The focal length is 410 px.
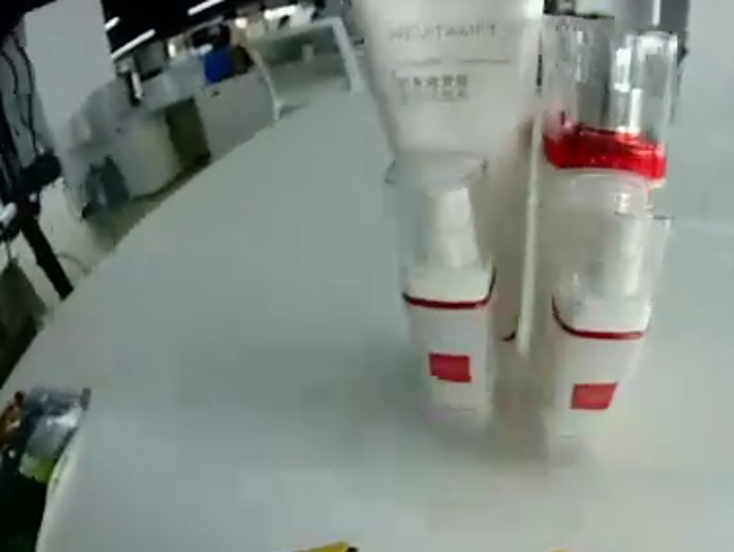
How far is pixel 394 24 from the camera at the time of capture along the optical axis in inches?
4.31

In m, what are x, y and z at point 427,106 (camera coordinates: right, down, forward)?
(0.016, -0.053, 0.120)

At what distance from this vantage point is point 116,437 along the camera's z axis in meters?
0.217

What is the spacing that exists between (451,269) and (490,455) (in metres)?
0.094

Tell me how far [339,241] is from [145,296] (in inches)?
7.32

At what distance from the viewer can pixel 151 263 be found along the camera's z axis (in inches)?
15.72

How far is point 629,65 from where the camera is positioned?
8.9 centimetres

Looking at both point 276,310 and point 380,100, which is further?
point 276,310

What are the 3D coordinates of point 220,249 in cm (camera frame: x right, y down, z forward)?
(-13.8, -2.9, 37.5)

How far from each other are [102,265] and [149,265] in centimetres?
11.7

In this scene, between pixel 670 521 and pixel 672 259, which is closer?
pixel 670 521

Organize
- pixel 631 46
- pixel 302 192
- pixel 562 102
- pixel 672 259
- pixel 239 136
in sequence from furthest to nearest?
pixel 239 136
pixel 302 192
pixel 672 259
pixel 562 102
pixel 631 46

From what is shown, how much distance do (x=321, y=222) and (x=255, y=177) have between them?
206 millimetres

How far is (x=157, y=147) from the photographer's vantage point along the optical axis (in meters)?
2.997

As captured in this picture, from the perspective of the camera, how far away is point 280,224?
1.271ft

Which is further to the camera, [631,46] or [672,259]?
[672,259]

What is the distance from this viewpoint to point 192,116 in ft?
10.250

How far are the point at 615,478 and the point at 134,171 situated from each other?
3.774 meters

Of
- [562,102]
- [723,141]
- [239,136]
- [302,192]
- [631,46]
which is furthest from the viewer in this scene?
[239,136]

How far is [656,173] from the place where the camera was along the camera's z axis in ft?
0.322

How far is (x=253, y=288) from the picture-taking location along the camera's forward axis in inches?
12.11

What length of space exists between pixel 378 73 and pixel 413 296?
0.072 m

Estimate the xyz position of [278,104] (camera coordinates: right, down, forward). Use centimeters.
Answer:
(-42.9, -79.8, 178.2)
